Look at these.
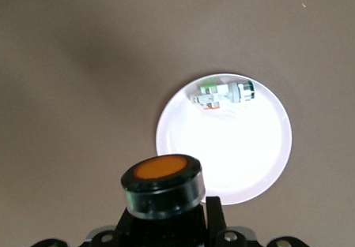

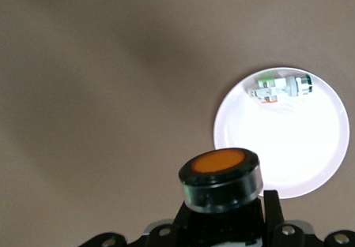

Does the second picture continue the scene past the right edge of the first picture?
no
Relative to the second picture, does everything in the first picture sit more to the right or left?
left
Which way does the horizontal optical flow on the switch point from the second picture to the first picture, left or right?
left
